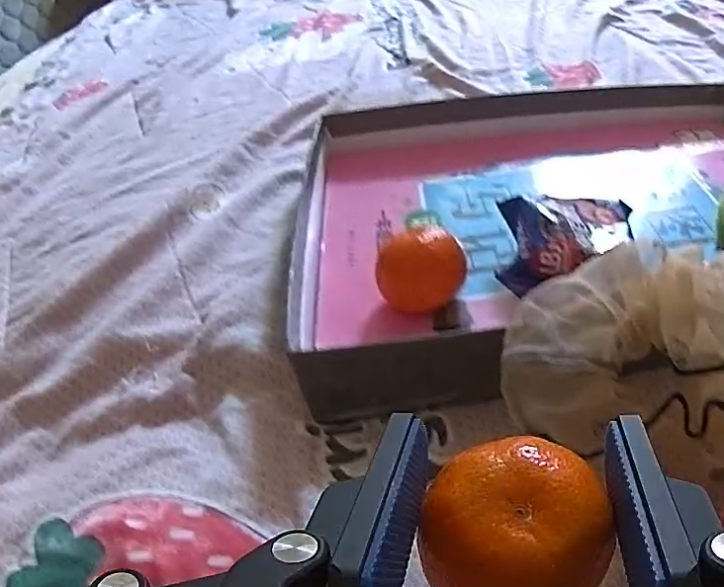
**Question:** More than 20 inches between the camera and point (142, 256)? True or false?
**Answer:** False

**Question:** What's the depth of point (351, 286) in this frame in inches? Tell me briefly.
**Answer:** Seen from the camera, point (351, 286) lies at a depth of 11.7 inches.

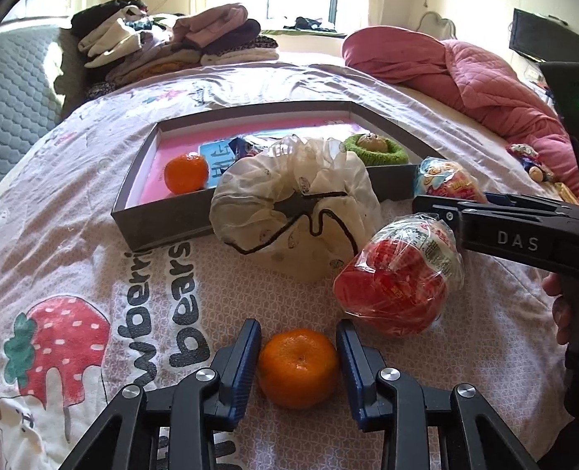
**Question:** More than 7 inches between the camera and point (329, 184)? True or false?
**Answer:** False

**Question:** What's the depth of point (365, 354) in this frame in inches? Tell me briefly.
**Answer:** Seen from the camera, point (365, 354) lies at a depth of 3.3 inches.

